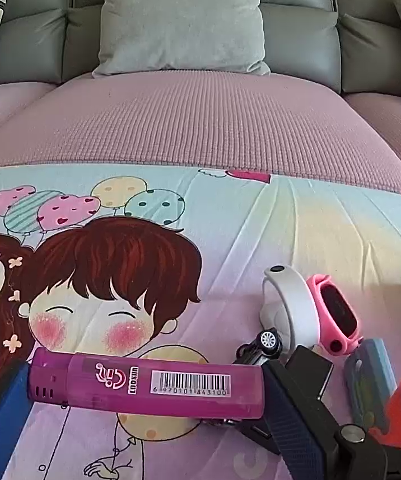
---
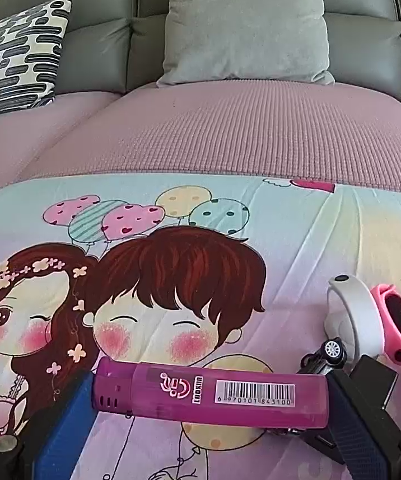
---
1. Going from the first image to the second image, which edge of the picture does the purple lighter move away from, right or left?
left
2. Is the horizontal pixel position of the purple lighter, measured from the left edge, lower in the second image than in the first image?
no
